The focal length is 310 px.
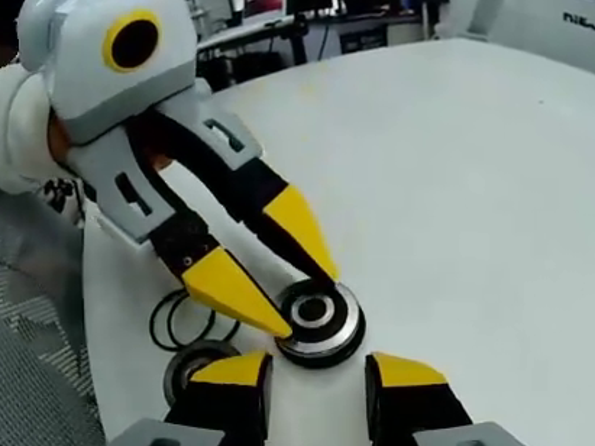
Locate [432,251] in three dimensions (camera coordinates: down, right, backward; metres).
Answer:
(0.018, 0.079, -0.168)

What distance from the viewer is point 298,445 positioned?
0.106m

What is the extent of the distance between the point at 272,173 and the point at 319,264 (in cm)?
4.7

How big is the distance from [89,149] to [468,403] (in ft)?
0.667

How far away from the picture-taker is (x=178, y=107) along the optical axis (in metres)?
0.139

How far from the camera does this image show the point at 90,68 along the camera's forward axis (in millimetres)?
89

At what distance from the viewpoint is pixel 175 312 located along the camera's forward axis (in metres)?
0.170

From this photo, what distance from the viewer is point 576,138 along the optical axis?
0.724ft

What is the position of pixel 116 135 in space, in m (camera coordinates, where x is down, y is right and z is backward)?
(-0.039, -0.086, -0.123)

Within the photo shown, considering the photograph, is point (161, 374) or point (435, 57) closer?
point (161, 374)

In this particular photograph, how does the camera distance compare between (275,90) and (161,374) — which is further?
(275,90)

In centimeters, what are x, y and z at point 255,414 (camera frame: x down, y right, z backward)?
(5.3, -1.2, -7.3)

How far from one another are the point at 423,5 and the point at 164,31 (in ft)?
7.307

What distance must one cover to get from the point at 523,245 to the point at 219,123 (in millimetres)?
190

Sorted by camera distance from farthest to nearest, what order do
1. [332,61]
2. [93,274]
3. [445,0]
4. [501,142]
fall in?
1. [445,0]
2. [332,61]
3. [501,142]
4. [93,274]

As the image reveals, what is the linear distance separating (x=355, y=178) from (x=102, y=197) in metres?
0.180

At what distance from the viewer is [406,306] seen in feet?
0.479

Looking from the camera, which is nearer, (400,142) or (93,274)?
(93,274)

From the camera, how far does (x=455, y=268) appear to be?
0.508ft

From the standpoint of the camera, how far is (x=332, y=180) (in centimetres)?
23.8

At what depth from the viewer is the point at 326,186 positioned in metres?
0.235

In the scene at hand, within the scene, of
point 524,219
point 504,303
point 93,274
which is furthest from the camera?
point 93,274

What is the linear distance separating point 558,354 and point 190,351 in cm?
17.7
